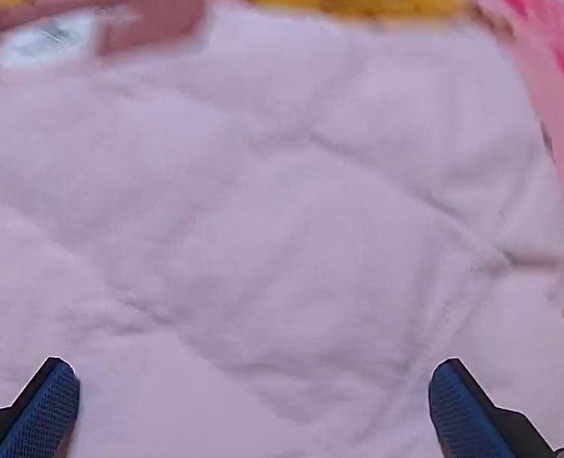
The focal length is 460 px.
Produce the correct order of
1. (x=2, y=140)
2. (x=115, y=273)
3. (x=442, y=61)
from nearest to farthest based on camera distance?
(x=115, y=273) < (x=2, y=140) < (x=442, y=61)

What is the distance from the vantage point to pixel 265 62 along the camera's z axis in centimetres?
17.2

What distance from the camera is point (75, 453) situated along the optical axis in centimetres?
9.8

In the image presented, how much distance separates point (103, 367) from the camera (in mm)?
110

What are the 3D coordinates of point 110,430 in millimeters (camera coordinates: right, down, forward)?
(-43, 51, 101)

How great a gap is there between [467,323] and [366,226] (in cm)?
3.9

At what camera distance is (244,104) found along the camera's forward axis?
15.6 centimetres

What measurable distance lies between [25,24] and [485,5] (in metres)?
0.363

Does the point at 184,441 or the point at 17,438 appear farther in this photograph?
the point at 184,441

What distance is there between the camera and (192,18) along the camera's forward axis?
0.773ft

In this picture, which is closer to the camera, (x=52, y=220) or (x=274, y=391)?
(x=274, y=391)

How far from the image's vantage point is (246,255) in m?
0.123

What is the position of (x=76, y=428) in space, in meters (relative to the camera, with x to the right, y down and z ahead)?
(-0.052, 0.051, 0.101)

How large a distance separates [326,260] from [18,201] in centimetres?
10.4

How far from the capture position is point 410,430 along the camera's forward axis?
0.102 meters

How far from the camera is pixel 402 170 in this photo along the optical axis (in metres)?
0.138

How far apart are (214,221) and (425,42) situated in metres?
0.130

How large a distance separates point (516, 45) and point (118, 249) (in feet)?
0.996

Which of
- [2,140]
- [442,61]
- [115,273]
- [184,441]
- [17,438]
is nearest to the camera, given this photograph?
[17,438]

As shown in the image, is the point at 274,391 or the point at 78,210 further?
the point at 78,210

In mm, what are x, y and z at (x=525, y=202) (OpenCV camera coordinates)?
(80, -9, 135)

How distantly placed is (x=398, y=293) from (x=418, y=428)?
0.117 ft

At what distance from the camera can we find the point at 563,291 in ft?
0.403
